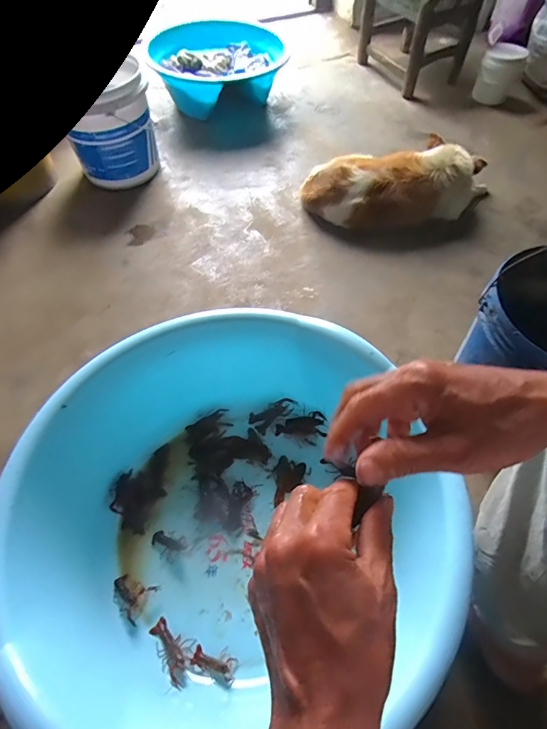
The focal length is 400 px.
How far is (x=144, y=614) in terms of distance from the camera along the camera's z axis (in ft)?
1.951

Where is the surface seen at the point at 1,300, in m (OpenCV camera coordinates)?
(-0.622, -0.146, 0.921)

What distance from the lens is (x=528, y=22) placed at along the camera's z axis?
50.87 inches

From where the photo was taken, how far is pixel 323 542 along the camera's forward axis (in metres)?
0.215

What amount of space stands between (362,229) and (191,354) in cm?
58.9

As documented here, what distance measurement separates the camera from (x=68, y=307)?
3.022ft

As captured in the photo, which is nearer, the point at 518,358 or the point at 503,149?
the point at 518,358

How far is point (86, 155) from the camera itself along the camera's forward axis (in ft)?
3.501

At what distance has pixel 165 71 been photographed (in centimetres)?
117.6

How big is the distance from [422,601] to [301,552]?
29.4 cm

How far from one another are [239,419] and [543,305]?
0.587m

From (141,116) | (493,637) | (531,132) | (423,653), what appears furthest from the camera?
(531,132)

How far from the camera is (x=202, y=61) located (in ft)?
4.308

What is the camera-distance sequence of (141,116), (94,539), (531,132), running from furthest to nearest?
1. (531,132)
2. (141,116)
3. (94,539)

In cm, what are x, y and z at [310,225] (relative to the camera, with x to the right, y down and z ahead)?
(9.6, -36.3, 105.0)

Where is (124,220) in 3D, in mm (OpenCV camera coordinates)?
(-396, -384, 1073)

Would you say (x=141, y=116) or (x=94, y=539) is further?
(x=141, y=116)

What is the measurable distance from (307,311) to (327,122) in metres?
0.763

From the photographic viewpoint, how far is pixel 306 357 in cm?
65.3

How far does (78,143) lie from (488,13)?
5.044ft

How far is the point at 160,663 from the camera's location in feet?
1.802

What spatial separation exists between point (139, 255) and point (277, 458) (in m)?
0.628

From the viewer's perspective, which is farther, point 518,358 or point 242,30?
point 242,30
